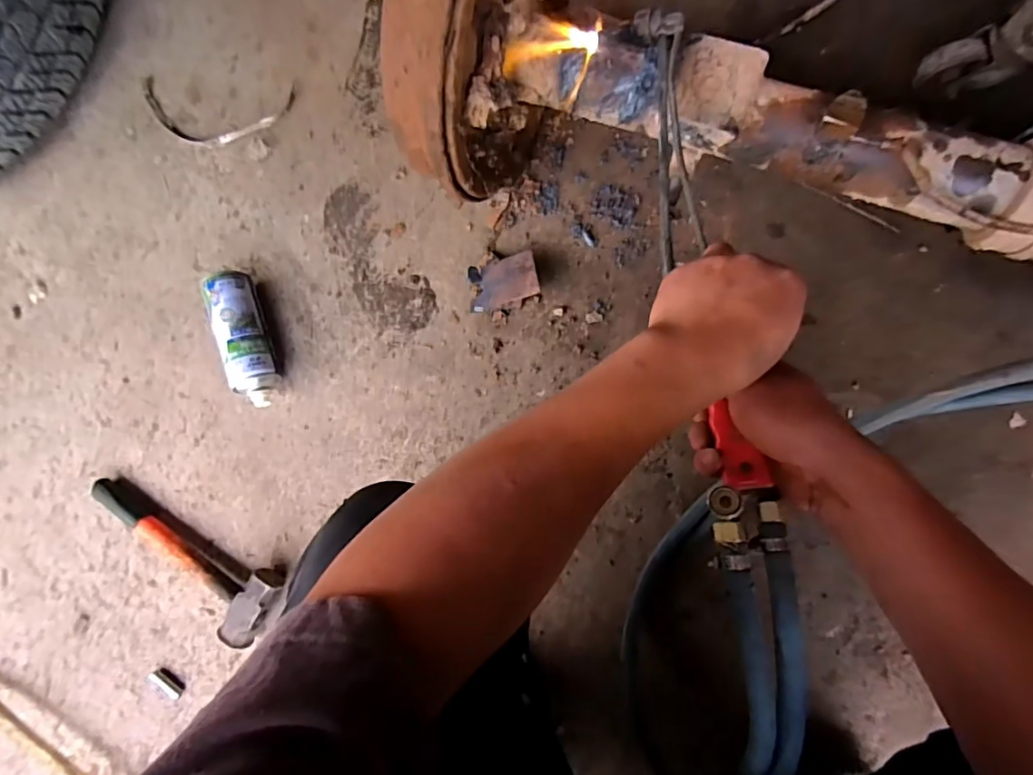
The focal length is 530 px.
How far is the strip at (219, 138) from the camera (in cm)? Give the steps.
Edge pixels: (144, 97), (292, 106)
Actual span ≈ 22.8 cm
Apparent span = √((292 − 144)² + (106 − 97)²) = 148 px
Depth = focal length × actual span ÷ apparent span = 530 × 22.8 ÷ 148 = 81.6 cm
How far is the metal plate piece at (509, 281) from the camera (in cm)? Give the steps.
Edge pixels: (471, 301), (539, 281)
Actual span ≈ 9.3 cm
Apparent span = √((539 − 471)² + (301 − 281)²) = 71 px
Depth = focal length × actual span ÷ apparent span = 530 × 9.3 ÷ 71 = 69.4 cm
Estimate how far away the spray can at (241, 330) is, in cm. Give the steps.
Edge pixels: (221, 270), (262, 408)
Actual span ≈ 19.9 cm
Apparent span = √((262 − 221)² + (408 − 270)²) = 144 px
Depth = focal length × actual span ÷ apparent span = 530 × 19.9 ÷ 144 = 73.2 cm
